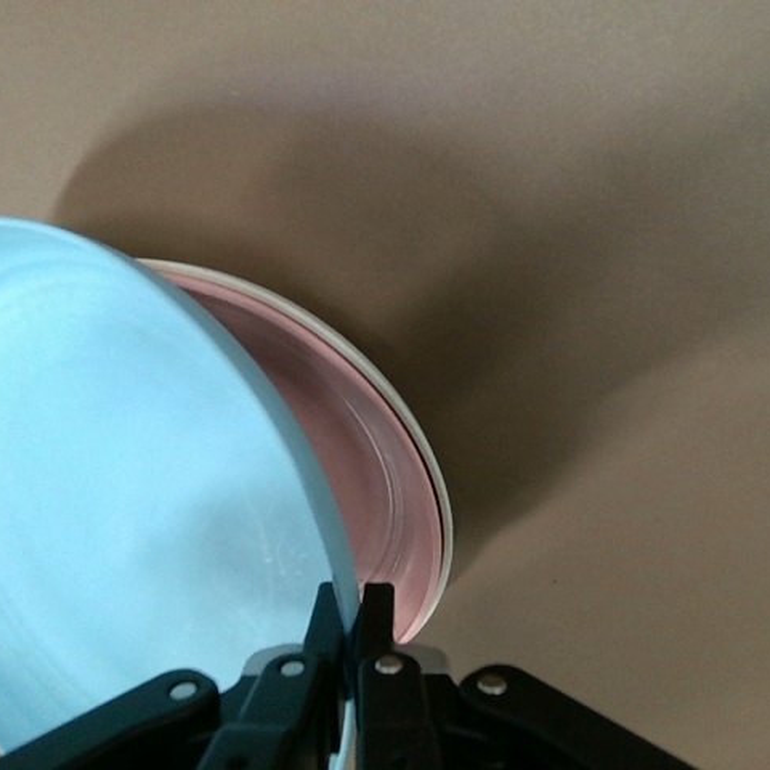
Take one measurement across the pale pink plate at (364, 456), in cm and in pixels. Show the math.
Real size ≈ 12.9 cm
Edge pixels: (238, 278), (444, 586)
Size in pixels = √((444 − 238)² + (586 − 278)²) = 371 px
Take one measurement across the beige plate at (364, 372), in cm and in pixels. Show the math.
Real size ≈ 12.9 cm
Edge pixels: (237, 277), (444, 587)
Size in pixels = √((444 − 237)² + (587 − 277)²) = 373 px
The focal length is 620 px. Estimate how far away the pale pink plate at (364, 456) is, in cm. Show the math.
Depth = focal length × real size / size in pixels = 620 × 12.9 / 371 = 21.6 cm
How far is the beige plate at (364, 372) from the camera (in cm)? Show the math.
Depth = focal length × real size / size in pixels = 620 × 12.9 / 373 = 21.4 cm
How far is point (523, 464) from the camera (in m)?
0.223
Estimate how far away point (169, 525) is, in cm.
19.2
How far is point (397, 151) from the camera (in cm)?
18.3
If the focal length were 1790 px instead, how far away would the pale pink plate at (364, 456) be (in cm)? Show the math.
Depth = focal length × real size / size in pixels = 1790 × 12.9 / 371 = 62.2 cm
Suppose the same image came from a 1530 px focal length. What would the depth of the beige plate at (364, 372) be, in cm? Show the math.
Depth = focal length × real size / size in pixels = 1530 × 12.9 / 373 = 52.9 cm
